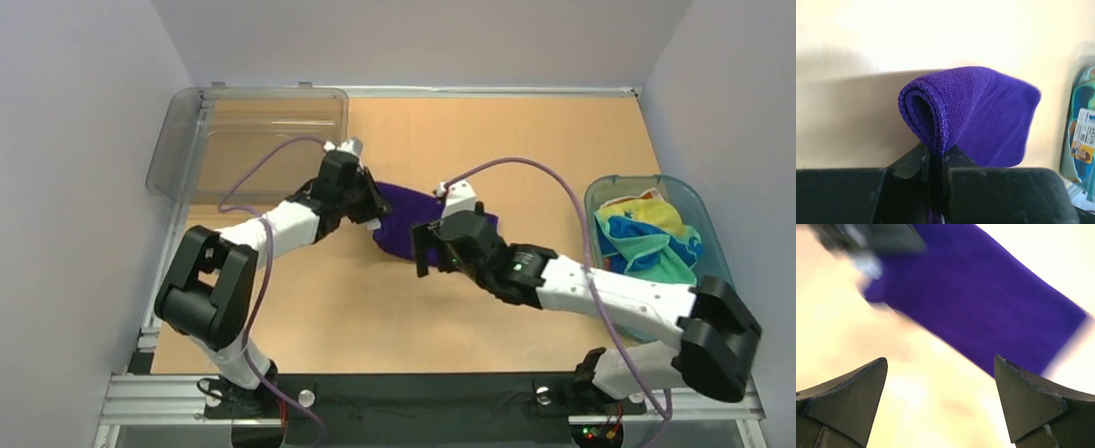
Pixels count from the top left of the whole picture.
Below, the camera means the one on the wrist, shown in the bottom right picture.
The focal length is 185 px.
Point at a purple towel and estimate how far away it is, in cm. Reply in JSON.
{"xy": [978, 303], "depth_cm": 26.2}
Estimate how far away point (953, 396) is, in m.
0.267
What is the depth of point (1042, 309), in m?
0.254
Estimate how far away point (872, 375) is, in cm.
12.1
